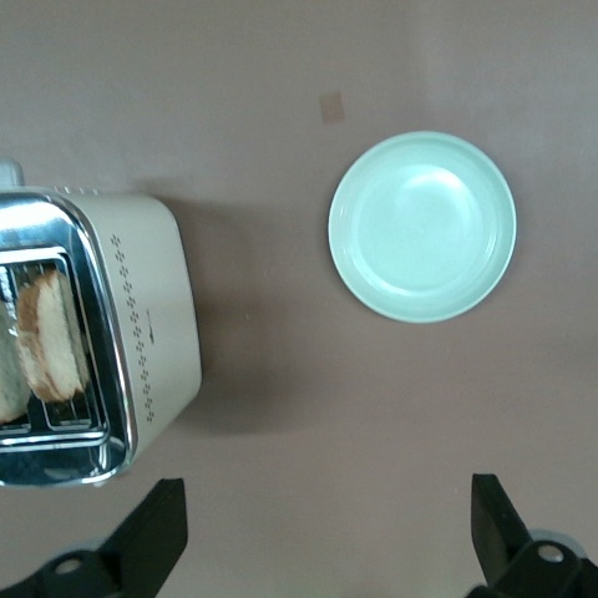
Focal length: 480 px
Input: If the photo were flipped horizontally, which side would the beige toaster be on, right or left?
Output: right
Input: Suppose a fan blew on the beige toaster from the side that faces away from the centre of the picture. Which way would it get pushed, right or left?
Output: right
